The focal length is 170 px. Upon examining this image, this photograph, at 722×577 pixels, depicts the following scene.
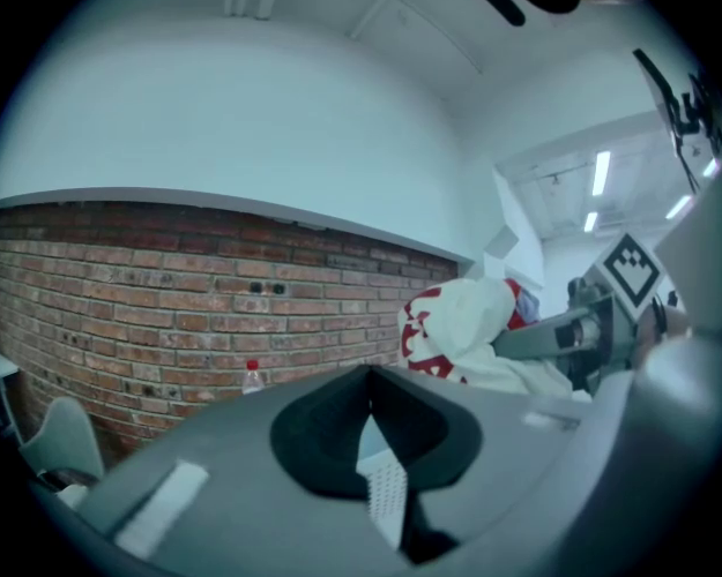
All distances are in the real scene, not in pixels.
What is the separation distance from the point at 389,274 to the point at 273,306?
0.500 meters

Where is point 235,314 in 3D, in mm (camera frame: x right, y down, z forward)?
(-386, 83, 470)

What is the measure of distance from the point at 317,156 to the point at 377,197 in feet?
0.831

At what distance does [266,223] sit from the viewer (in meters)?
0.521

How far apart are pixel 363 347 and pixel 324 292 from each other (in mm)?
281

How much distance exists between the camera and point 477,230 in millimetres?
952

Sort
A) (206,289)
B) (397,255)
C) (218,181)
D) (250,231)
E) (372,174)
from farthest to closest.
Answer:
(397,255)
(372,174)
(250,231)
(206,289)
(218,181)

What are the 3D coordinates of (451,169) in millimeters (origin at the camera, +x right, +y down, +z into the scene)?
(592, -785, 924)

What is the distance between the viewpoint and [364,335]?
70.4 centimetres

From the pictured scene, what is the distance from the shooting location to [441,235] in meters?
0.789

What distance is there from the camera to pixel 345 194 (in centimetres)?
52.4

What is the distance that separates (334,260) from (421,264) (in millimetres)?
490

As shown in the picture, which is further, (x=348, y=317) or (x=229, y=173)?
(x=348, y=317)

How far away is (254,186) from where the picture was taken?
1.262 ft

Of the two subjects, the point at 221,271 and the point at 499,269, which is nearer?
the point at 221,271

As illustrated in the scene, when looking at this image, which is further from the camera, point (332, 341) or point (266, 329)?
point (332, 341)

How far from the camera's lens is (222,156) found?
33.0 cm

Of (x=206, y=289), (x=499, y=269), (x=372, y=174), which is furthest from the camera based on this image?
(x=499, y=269)

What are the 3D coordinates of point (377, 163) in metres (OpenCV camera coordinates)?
(0.062, -0.499, 0.597)

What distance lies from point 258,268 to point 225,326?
20.6cm

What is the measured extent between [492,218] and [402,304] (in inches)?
30.85

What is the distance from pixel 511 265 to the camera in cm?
138.2

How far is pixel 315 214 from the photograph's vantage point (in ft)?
1.589
